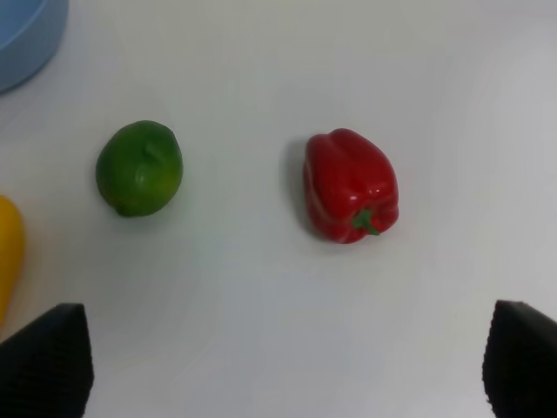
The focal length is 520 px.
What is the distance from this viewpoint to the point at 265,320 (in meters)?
0.43

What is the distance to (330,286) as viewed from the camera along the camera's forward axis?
43.6 cm

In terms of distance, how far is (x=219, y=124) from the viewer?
1.581ft

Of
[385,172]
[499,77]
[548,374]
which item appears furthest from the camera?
[499,77]

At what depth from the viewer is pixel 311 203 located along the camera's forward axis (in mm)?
422

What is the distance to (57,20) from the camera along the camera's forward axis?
1.516 ft

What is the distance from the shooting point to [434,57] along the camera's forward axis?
0.49m

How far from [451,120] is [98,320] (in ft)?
1.15

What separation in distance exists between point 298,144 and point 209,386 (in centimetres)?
21.9

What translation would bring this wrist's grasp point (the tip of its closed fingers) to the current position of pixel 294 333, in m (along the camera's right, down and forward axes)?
(0.010, 0.068, 0.306)

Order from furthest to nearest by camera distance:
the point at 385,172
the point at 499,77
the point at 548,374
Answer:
the point at 499,77 → the point at 385,172 → the point at 548,374

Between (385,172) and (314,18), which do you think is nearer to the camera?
(385,172)

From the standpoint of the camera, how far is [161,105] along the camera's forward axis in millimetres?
489

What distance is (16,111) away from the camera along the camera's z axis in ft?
1.61

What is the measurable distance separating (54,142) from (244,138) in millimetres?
173

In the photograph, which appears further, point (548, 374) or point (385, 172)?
point (385, 172)

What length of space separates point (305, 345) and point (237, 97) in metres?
0.23

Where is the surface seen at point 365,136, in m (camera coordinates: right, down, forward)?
(0.081, -0.069, 0.474)

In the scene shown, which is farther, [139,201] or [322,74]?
[322,74]

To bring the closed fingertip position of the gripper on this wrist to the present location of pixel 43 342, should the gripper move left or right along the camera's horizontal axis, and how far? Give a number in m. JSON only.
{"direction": "left", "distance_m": 0.047}

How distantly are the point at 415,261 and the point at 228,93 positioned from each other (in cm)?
22.7

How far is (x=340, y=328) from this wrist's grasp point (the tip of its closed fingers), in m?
0.32

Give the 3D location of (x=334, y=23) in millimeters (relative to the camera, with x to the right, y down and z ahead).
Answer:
(56, -183, 510)

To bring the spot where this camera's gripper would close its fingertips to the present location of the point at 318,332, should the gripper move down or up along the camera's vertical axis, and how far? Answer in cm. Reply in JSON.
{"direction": "down", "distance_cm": 6.6}

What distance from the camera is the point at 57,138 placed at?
1.581 ft

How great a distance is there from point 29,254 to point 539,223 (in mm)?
432

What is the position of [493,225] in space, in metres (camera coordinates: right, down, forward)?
(0.183, 0.011, 0.446)
